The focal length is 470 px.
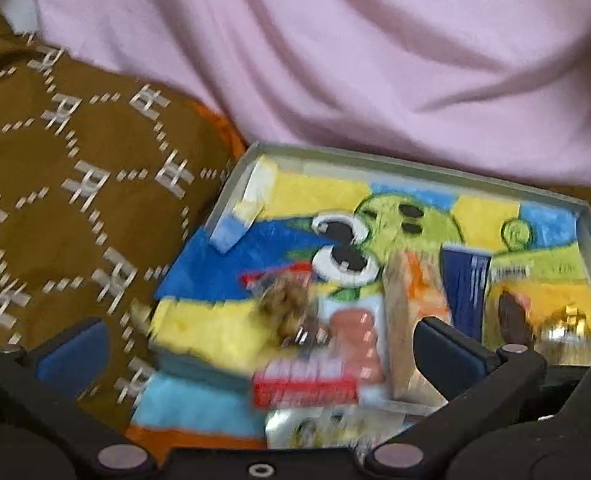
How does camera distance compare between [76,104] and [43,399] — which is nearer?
[43,399]

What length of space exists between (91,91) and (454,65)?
1.191 ft

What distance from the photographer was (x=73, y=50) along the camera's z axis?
433 millimetres

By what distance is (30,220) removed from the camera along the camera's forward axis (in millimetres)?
278

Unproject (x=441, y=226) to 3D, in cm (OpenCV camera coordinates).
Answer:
(13.7, -1.1, 42.8)

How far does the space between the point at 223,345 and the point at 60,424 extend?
24.6 centimetres

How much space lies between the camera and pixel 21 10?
472 millimetres

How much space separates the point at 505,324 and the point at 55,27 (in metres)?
0.508

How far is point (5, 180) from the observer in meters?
0.285

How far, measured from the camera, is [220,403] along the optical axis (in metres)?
0.300

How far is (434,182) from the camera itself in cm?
45.6

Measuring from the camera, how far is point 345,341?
1.036 ft

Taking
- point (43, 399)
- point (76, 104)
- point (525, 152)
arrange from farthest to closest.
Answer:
point (525, 152)
point (76, 104)
point (43, 399)

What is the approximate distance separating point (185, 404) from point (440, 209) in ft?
0.962

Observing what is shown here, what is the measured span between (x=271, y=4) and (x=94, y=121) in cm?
22.6

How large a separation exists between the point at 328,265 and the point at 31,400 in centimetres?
32.2

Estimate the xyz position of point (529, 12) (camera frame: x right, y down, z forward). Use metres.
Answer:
(0.270, -0.250, 0.441)

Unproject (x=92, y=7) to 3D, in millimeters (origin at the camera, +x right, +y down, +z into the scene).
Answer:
(-216, -248, 428)

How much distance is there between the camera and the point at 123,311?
28.8 centimetres

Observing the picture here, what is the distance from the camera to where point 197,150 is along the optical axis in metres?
0.371

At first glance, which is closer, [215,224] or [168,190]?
[168,190]

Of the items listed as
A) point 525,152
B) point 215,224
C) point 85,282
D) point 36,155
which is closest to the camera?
point 85,282

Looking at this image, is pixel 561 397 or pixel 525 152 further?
pixel 525 152
